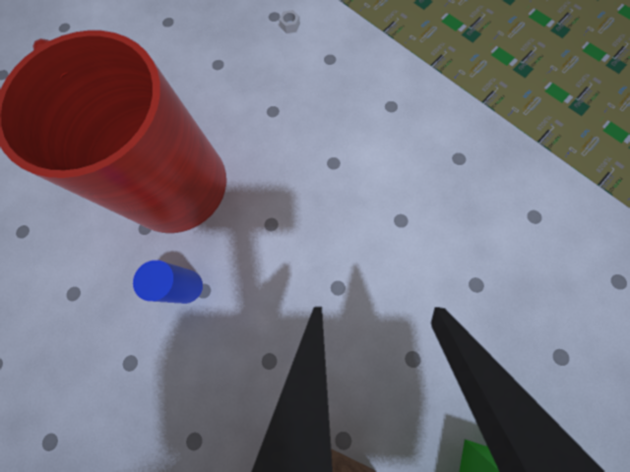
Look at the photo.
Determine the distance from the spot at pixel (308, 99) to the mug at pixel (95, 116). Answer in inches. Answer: About 5.0 in, straight-line.
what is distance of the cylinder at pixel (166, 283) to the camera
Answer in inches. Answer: Close to 6.1 in.
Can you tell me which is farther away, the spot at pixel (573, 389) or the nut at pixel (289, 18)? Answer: The nut at pixel (289, 18), it's more distant.
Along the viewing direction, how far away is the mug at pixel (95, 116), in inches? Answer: Around 6.7 in.
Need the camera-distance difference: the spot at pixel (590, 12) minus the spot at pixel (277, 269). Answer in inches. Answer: Roughly 30.2 in.
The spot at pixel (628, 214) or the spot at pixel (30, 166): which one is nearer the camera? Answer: The closer one is the spot at pixel (30, 166).
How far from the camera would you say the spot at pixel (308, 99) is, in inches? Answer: The spot at pixel (308, 99) sits about 8.6 in away.
